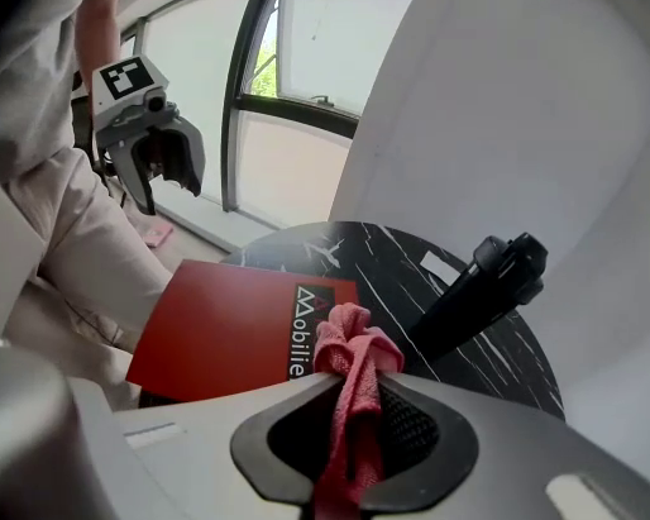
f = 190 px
What distance is the cloth at (350, 376) from the camera at?
About 86 millimeters.
how much further is pixel (481, 168) than the book at (223, 325) from the cam
About 316 millimeters.
Let me check the distance from pixel (410, 130) to the book at (223, 325).
About 737 millimeters.
Please tell me the depth of pixel (330, 181) as seen from the camera.
About 1130 millimeters.
Is pixel (292, 338) in front of pixel (410, 130), as seen from the camera?
Yes.
